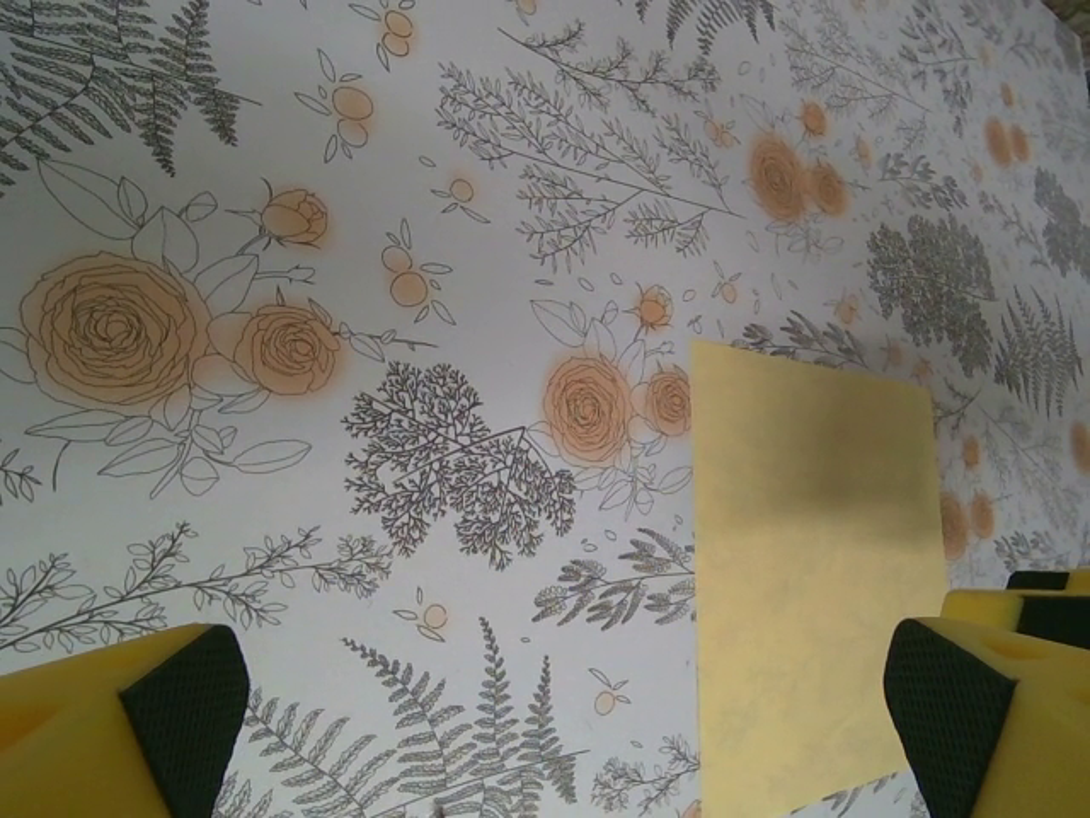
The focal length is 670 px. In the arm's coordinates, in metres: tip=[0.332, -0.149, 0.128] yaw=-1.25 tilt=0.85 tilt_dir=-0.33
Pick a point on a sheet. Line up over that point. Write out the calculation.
Sheet: at (818, 546)
Where the gripper would land: (332, 600)
Error right in the picture ≈ 0.224 m
Error up in the picture ≈ 0.010 m
Picture right, in the arm's axes = (cos(yaw), sin(yaw)) = (cos(-1.25), sin(-1.25)) = (0.315, -0.949)
Picture up, in the arm's axes = (-sin(yaw), cos(yaw)) = (0.949, 0.315)
Move = error right × picture right + error up × picture up = 0.224 × (0.315, -0.949) + 0.010 × (0.949, 0.315) = (0.080, -0.209) m
Target = tip + move = (0.332, -0.149) + (0.080, -0.209) = (0.412, -0.358) m
Length of the move = √(0.080² + (-0.209)²) = 0.224 m
Lined up before the move (within 0.02 m)? 0.224 ≥ 0.02, so no
